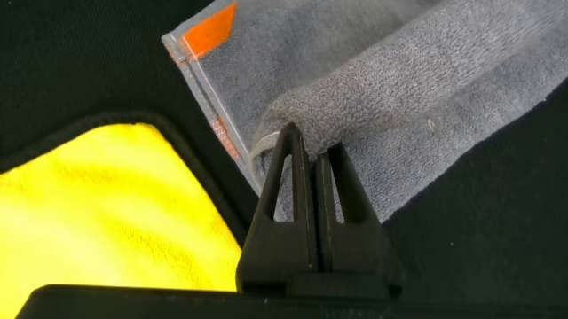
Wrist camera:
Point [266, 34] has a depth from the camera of 198 mm.
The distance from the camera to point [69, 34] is 188 mm.
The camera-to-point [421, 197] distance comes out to 205 mm.
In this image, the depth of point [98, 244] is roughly 172 mm.
